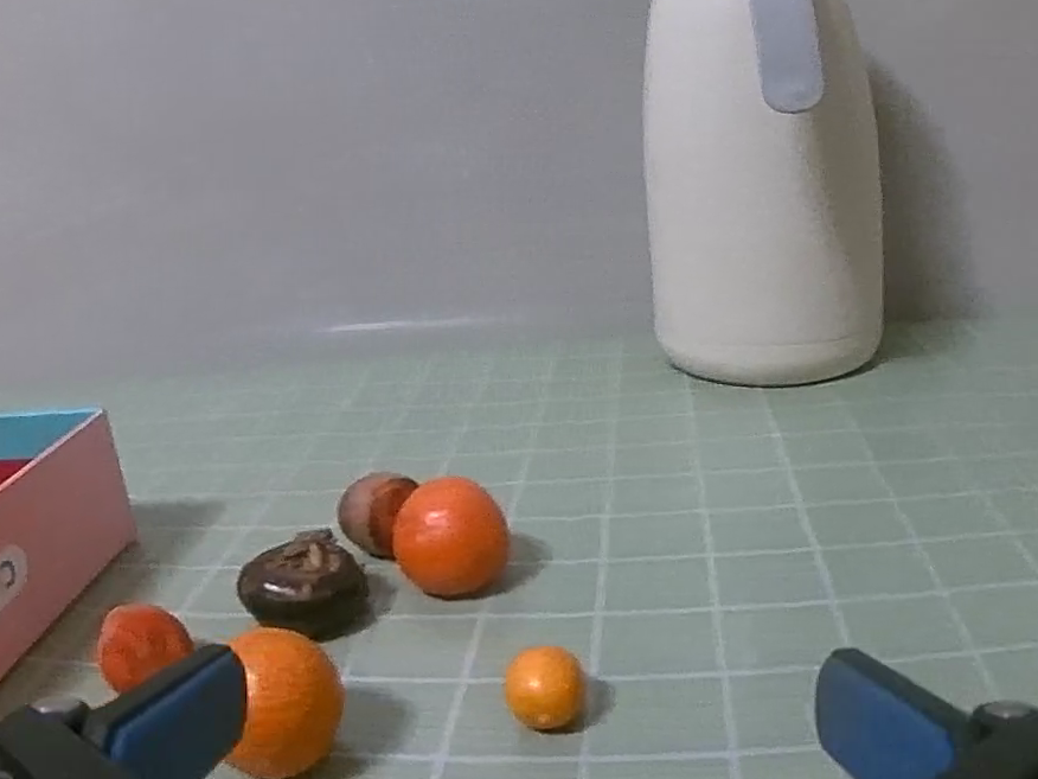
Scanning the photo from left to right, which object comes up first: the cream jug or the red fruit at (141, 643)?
the red fruit
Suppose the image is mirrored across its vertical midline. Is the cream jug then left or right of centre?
left
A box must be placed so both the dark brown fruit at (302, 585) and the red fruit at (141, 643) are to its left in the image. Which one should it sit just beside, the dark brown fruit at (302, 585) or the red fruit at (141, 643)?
the dark brown fruit
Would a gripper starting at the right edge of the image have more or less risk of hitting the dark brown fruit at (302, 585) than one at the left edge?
less
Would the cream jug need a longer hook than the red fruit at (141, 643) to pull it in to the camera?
yes
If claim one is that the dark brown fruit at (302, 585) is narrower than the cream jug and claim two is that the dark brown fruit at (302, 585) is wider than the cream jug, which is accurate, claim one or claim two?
claim one
